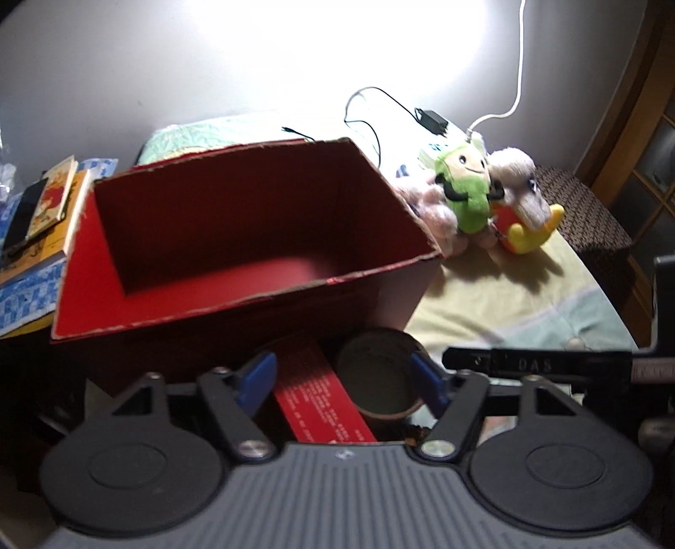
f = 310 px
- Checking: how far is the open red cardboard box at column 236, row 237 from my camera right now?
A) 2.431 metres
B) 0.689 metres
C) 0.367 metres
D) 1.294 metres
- C
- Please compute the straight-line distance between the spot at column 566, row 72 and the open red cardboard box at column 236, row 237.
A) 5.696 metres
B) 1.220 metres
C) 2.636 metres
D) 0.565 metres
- B
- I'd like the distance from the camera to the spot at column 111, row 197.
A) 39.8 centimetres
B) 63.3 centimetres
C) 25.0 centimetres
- C
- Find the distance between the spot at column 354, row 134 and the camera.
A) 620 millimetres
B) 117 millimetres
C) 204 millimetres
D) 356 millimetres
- A
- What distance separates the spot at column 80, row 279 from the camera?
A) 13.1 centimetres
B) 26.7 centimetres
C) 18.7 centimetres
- C
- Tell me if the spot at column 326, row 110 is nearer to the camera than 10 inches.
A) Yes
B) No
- B
